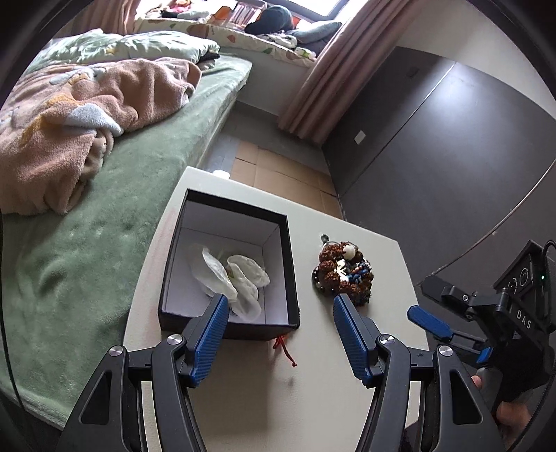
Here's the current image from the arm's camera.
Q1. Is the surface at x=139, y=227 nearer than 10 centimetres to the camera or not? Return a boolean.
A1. False

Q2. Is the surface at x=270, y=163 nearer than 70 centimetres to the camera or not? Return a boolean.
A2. False

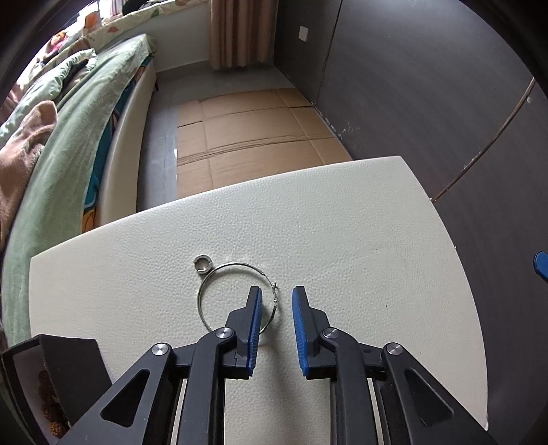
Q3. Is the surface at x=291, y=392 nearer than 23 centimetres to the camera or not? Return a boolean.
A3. True

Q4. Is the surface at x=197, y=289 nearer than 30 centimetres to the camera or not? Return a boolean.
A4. True

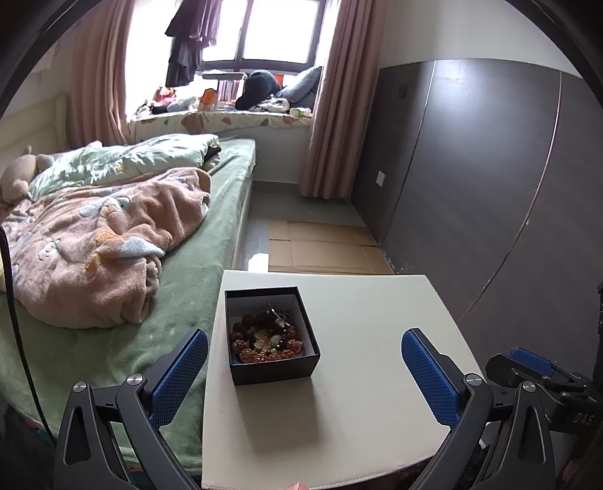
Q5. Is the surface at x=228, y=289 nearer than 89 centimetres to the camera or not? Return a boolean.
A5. True

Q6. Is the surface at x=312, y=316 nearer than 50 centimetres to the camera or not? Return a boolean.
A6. True

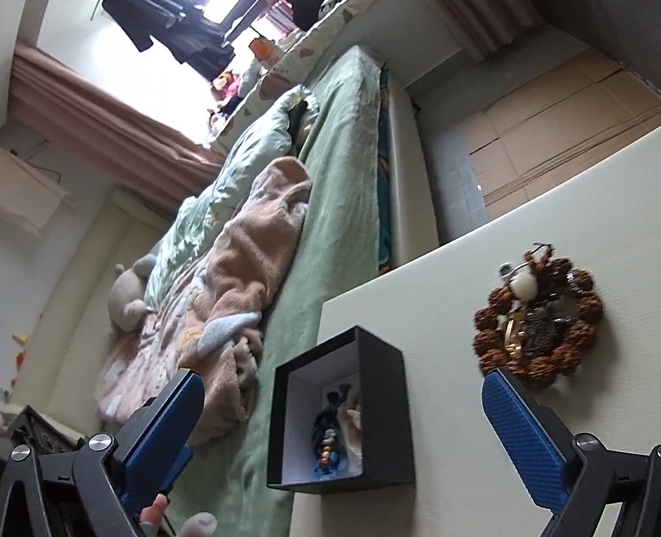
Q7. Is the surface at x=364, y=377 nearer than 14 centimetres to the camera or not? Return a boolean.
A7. False

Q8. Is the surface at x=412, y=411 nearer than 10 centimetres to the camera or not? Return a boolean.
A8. False

